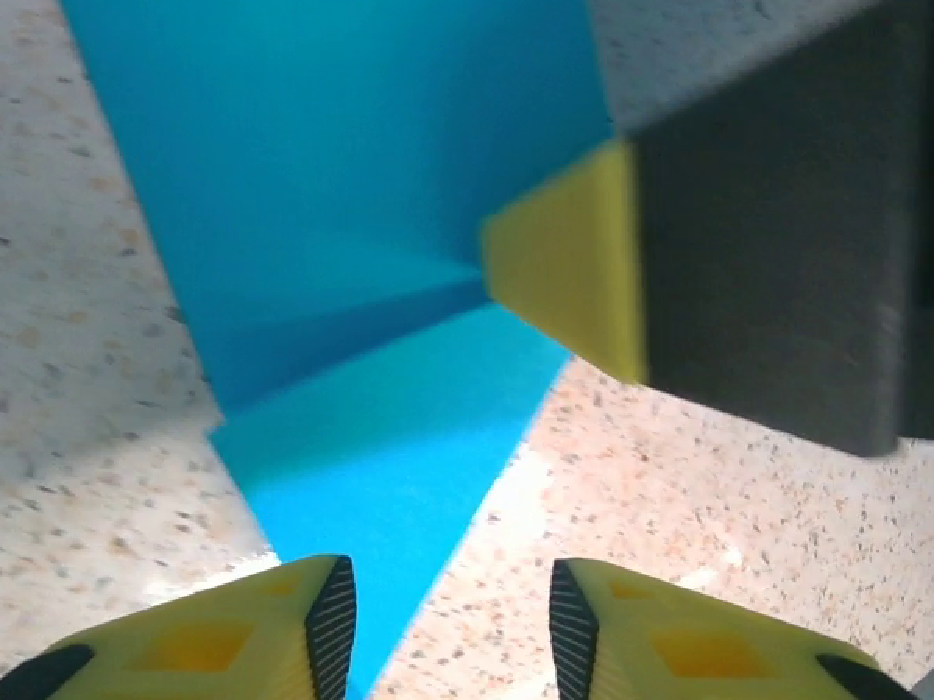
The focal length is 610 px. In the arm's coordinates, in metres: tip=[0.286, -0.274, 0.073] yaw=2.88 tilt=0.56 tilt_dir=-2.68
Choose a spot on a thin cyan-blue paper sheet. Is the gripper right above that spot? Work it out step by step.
Thin cyan-blue paper sheet: pixel (321, 141)
Where the gripper would land: (346, 477)
Offset right in the picture ≈ -0.004 m
Offset up in the picture ≈ 0.079 m
Picture right, in the arm's axes = (cos(yaw), sin(yaw)) = (cos(2.88), sin(2.88)) = (-0.966, 0.259)
Picture up, in the arm's axes = (-sin(yaw), cos(yaw)) = (-0.259, -0.966)
Move = offset right × picture right + offset up × picture up = -0.004 × (-0.966, 0.259) + 0.079 × (-0.259, -0.966) = (-0.017, -0.077) m
Goal = tip + move = (0.286, -0.274) + (-0.017, -0.077) = (0.269, -0.351) m
Distance to move = √((-0.017)² + (-0.077)²) = 0.079 m
Lined up (within 0.02 m)? 0.079 ≥ 0.02, so no
